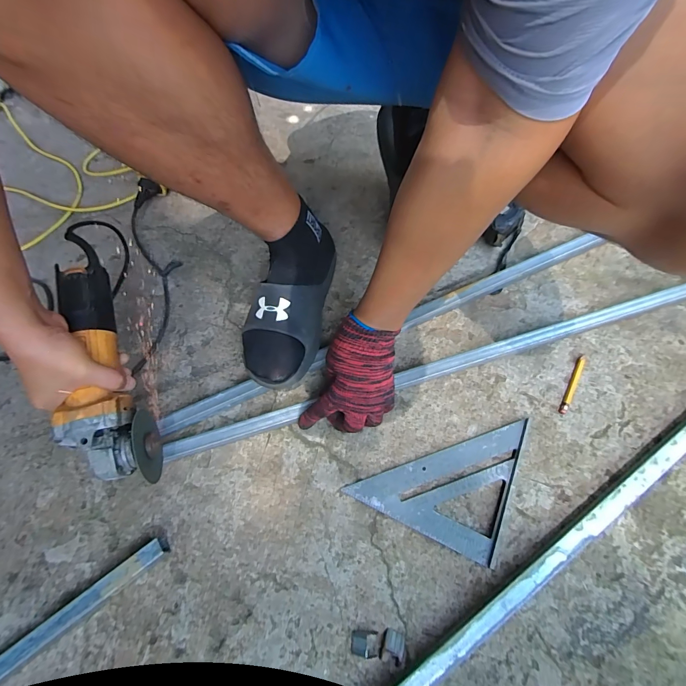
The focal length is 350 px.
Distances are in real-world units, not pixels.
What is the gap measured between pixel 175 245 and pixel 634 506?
30.17 inches

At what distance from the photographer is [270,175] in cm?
36.5

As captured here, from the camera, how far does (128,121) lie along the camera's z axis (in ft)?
0.79

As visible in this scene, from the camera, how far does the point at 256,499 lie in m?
0.43

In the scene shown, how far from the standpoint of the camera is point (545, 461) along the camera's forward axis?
43.6 cm

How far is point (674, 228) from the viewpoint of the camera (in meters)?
0.22

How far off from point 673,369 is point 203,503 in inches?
25.39

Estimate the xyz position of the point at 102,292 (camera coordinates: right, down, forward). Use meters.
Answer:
(-0.302, -0.063, 0.444)

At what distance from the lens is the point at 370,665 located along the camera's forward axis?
0.35 metres

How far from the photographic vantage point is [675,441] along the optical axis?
0.41m

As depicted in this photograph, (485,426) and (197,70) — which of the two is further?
(485,426)

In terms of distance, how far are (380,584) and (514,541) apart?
0.514 ft

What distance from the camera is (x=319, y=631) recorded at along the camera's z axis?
36.9 cm

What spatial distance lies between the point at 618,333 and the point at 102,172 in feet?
3.27

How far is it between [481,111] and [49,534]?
0.62 m

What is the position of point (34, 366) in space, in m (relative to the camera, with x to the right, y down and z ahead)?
(-0.315, 0.024, 0.362)

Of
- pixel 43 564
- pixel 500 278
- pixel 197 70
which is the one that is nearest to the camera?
pixel 197 70

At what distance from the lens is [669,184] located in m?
0.21

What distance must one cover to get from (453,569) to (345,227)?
536 millimetres

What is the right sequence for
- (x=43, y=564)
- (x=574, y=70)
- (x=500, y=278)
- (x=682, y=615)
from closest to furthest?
(x=574, y=70)
(x=682, y=615)
(x=43, y=564)
(x=500, y=278)

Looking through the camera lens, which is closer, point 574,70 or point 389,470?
point 574,70

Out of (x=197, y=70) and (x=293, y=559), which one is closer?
(x=197, y=70)

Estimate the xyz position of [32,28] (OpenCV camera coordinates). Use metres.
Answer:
(-0.153, -0.155, 0.175)
